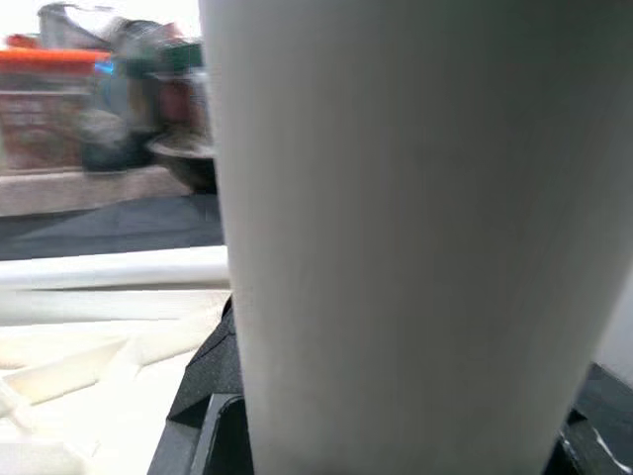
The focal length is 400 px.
Is the spot at x=48, y=375 nearer to the camera than the spot at x=359, y=91, or the other way round?
Answer: The spot at x=359, y=91.
Which object lies further away from the lens, the spot at x=15, y=420 or the spot at x=524, y=209?
Answer: The spot at x=15, y=420.
distance from camera to the spot at x=54, y=337? [cm]
Answer: ~31 centimeters.
Depth reading at the spot at x=25, y=279? [cm]
Answer: ~33 centimeters.
Not the pixel distance, the real one: how far is the spot at x=60, y=313 from the spot at x=25, y=279? [cm]
Answer: ~4 centimeters.
what is distance of the spot at x=60, y=313 to the camera
[cm]
Answer: ~33 centimeters.
